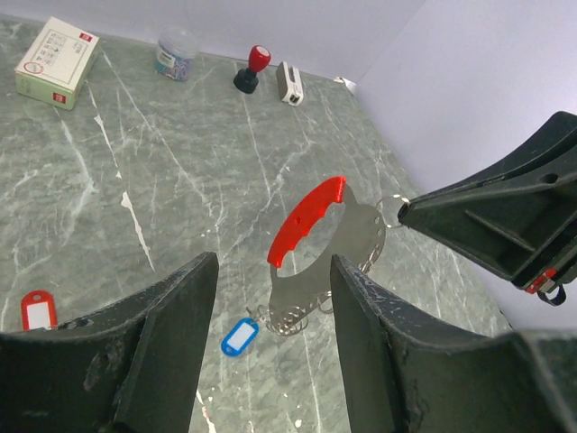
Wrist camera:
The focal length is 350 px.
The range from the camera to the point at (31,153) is 36.1 centimeters.
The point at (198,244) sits 40.8 centimeters from the camera.
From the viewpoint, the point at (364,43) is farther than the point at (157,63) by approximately 28.1 centimeters.
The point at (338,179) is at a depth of 26.5 centimeters.
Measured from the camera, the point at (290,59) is 76.1 centimeters away.
